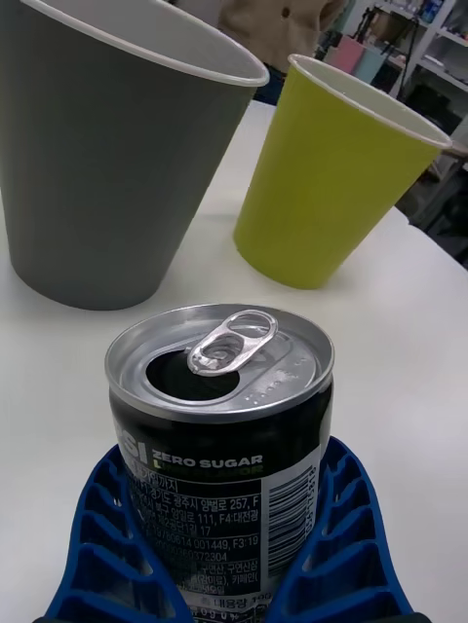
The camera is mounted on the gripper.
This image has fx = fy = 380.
- Is the camera closer to point column 105, row 241 than to point column 35, row 493?
- Nope
- which of point column 84, row 476 and point column 374, row 280 does the camera see from farther away
Use a full sentence.
- From the camera's viewpoint, the farther of point column 84, row 476 and point column 374, row 280 is point column 374, row 280.
- Depth comparison between point column 294, row 17 and point column 128, row 209: which is farther? Use a full sentence.
- In terms of distance to the camera, between point column 294, row 17 and point column 128, row 209 the larger belongs to point column 294, row 17.
